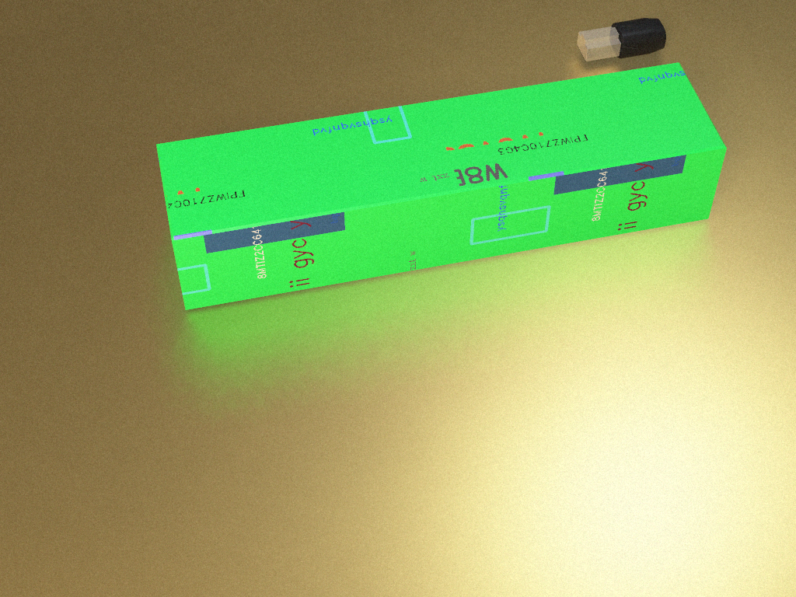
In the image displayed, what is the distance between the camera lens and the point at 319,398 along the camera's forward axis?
0.449m

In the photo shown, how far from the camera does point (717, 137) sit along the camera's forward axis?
474mm

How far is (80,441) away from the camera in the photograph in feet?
1.438

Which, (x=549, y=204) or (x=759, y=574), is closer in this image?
(x=759, y=574)

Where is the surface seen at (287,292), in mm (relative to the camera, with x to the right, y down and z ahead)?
(-40, -2, 479)

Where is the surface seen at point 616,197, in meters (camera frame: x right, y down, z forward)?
(0.079, -0.037, 0.479)

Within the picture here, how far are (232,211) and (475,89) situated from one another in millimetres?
142

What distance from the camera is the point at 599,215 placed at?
48.5cm

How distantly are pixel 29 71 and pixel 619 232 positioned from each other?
0.254m

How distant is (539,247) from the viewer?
19.33 inches

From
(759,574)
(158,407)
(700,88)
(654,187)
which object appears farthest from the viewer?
(700,88)

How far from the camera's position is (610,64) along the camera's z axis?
0.558 m

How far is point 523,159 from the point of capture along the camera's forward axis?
46.8 centimetres

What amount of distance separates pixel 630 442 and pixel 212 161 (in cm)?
17.4

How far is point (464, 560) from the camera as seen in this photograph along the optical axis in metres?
0.410

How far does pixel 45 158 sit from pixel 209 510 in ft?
0.582

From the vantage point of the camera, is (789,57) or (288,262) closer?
(288,262)
